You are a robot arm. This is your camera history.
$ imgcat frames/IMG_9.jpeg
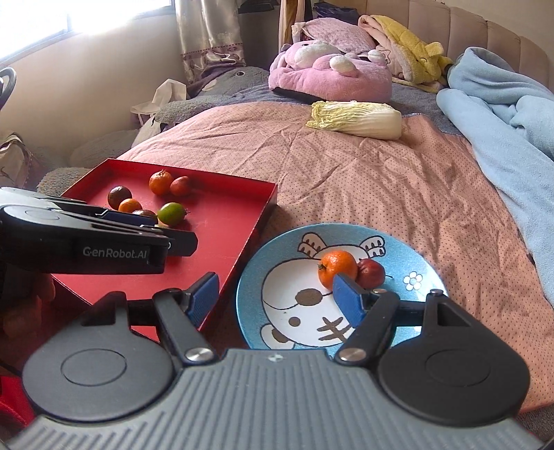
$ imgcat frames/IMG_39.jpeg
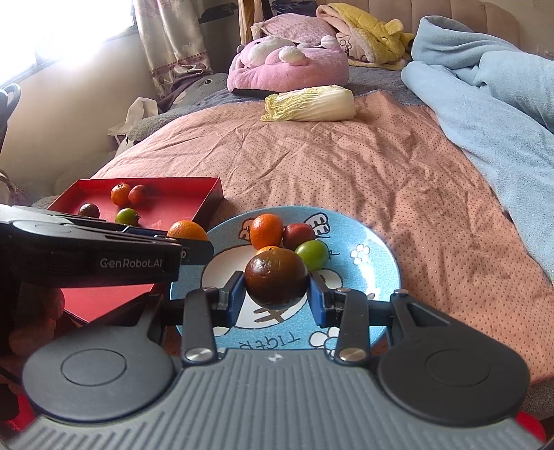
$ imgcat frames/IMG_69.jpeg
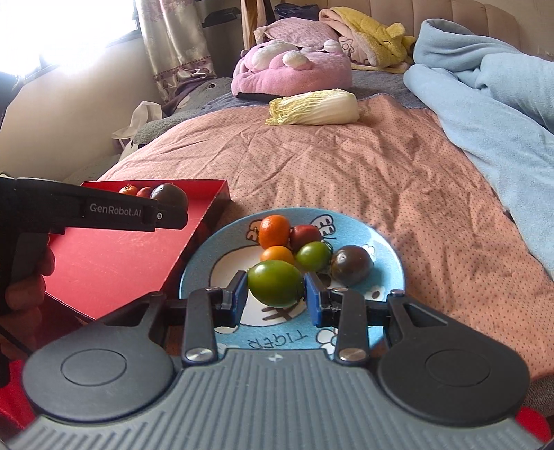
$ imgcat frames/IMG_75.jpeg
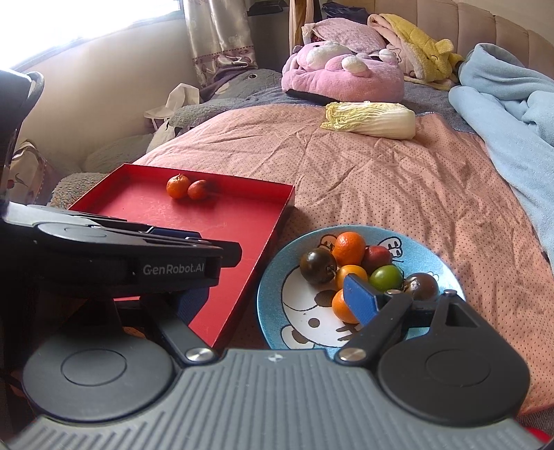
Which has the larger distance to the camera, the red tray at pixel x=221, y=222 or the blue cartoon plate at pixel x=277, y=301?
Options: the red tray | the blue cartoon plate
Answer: the red tray
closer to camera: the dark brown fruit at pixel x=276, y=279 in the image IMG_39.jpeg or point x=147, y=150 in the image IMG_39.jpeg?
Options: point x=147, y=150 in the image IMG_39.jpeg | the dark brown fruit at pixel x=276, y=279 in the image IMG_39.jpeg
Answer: the dark brown fruit at pixel x=276, y=279 in the image IMG_39.jpeg
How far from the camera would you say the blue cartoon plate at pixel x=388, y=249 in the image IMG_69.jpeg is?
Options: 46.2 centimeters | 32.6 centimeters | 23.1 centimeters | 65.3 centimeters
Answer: 23.1 centimeters
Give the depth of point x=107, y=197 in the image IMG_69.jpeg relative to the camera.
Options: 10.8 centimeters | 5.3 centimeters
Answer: 10.8 centimeters
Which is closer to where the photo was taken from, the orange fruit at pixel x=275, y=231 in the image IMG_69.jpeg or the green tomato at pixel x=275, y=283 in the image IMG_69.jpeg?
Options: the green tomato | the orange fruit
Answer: the green tomato
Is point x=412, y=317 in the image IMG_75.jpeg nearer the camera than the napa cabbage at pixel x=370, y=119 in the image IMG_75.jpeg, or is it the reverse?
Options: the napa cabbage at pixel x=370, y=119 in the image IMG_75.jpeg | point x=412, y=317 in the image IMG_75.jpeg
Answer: point x=412, y=317 in the image IMG_75.jpeg
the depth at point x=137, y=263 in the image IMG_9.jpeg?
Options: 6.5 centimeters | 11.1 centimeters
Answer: 11.1 centimeters
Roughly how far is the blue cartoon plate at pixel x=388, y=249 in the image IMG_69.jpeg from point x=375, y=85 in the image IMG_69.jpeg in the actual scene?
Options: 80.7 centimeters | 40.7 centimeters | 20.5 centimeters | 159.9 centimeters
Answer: 80.7 centimeters
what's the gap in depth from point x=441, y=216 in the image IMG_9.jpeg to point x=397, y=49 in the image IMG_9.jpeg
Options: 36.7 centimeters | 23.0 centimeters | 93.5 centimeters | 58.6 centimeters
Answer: 58.6 centimeters
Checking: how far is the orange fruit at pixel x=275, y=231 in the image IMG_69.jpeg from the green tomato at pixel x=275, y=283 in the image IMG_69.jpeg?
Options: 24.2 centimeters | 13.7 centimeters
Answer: 13.7 centimeters
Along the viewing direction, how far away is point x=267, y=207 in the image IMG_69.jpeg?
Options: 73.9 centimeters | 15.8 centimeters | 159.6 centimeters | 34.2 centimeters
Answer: 34.2 centimeters
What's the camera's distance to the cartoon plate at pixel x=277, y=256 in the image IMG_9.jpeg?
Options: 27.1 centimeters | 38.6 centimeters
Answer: 27.1 centimeters
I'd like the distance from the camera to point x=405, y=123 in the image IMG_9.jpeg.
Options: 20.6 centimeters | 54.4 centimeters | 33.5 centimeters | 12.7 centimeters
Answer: 54.4 centimeters
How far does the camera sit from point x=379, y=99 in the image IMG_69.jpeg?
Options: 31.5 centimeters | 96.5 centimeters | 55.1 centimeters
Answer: 55.1 centimeters
